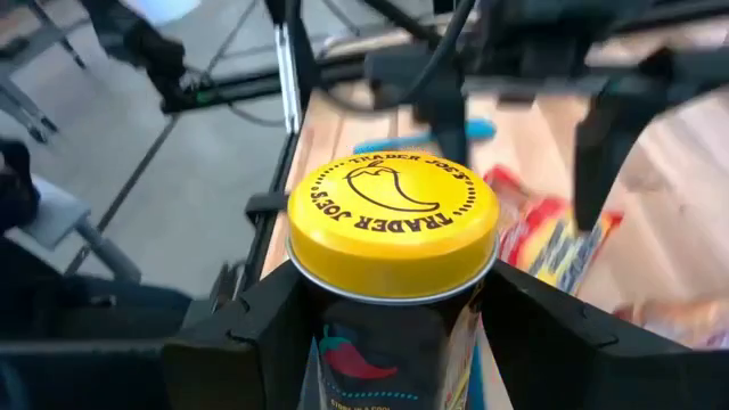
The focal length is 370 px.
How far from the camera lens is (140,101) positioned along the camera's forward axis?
286.8cm

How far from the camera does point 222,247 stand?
161.4cm

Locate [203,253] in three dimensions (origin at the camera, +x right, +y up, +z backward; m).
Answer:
(-0.708, -0.206, -1.618)

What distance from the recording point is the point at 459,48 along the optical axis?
0.197 metres

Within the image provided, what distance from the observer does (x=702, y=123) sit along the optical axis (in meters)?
0.385

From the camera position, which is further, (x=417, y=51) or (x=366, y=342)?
(x=417, y=51)

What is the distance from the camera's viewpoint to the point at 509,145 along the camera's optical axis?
0.427m

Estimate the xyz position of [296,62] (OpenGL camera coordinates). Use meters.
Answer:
(-0.104, 0.221, -0.565)

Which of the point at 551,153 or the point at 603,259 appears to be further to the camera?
the point at 551,153

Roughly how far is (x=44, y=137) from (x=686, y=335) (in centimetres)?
363.0

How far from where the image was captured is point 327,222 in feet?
0.242

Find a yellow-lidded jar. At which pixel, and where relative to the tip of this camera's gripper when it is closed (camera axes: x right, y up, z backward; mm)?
(392, 229), offset (-5, 14, 38)

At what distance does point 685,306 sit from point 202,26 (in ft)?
14.286

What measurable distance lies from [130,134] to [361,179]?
2.962 meters

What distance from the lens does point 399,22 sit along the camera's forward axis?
1.717 feet

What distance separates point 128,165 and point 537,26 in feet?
8.551

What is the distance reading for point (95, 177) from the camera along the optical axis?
2259mm

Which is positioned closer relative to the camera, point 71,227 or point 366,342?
point 366,342
